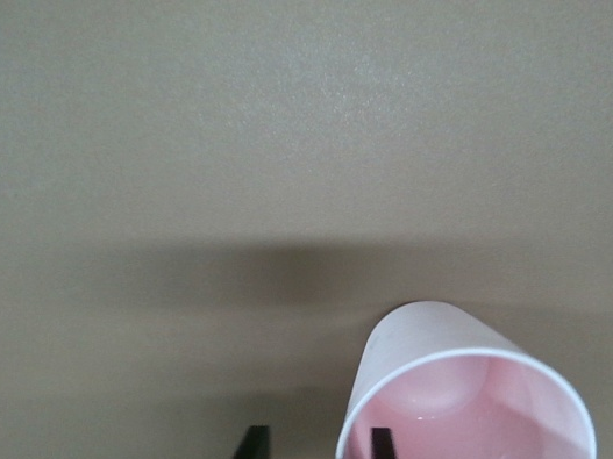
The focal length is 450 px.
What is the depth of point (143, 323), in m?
0.20
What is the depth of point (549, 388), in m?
0.15
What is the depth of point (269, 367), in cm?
21.0
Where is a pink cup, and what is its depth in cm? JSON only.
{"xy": [480, 417], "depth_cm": 19.0}
